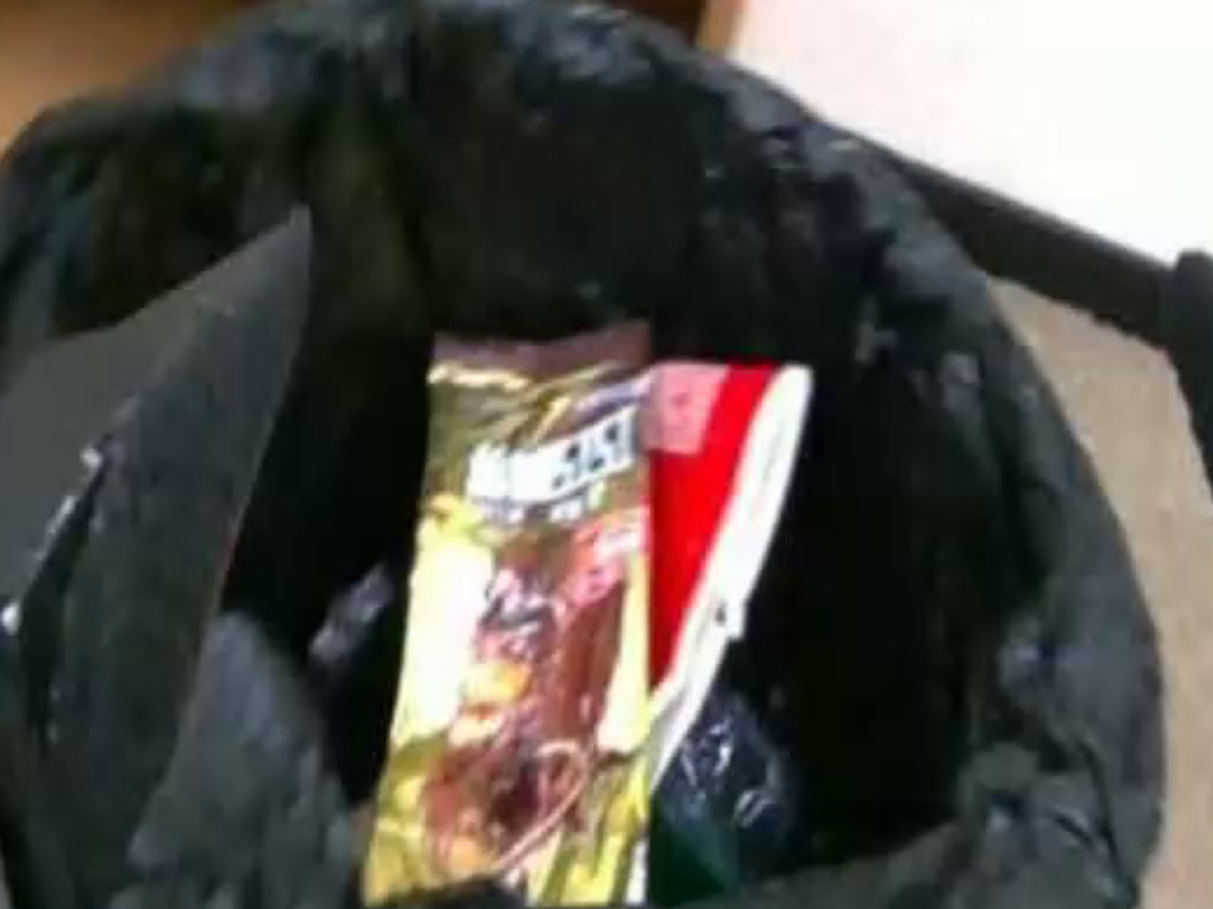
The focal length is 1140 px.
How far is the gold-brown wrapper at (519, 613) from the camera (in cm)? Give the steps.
Physical size ≈ 7.1 cm
Edge pixels: (409, 611), (645, 617)
Size in pixels = √((645 − 409)² + (617 − 611)²) = 236 px
Distance from the camera = focal length × physical size ÷ size in pixels = 1140 × 7.1 ÷ 236 = 34.3 cm
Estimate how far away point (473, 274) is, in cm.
37.1
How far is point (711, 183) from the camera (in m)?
0.356
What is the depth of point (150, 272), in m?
0.278
